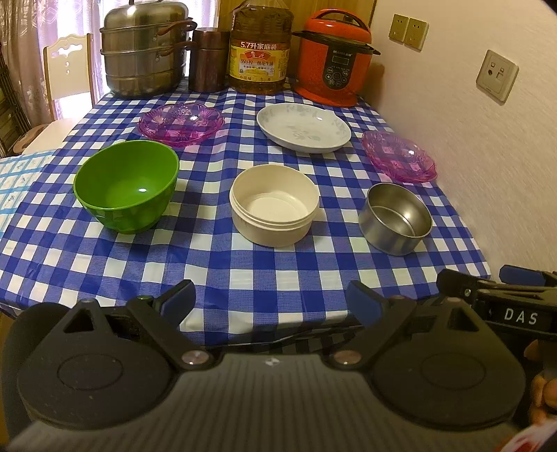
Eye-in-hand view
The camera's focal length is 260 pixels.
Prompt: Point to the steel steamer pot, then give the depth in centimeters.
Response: <146, 48>, 51.5cm

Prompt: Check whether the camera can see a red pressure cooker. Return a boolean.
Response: True

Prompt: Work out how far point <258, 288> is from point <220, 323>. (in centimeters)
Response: roughly 6.2cm

